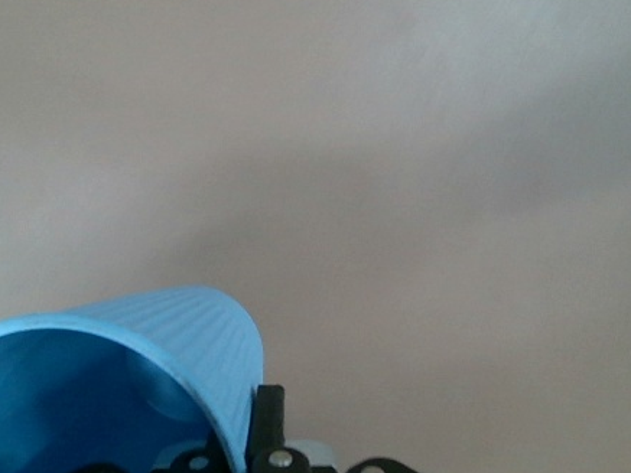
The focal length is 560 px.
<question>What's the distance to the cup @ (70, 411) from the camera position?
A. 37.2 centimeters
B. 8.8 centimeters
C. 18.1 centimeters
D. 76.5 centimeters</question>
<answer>C</answer>
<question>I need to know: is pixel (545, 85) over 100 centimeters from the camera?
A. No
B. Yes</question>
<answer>A</answer>
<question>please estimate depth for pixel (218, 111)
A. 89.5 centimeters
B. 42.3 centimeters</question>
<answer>B</answer>
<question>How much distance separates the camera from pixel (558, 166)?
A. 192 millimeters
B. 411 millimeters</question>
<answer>B</answer>
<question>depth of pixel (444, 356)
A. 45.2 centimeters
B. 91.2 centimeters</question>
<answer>A</answer>
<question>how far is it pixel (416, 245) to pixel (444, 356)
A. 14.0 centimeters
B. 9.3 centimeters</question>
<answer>B</answer>
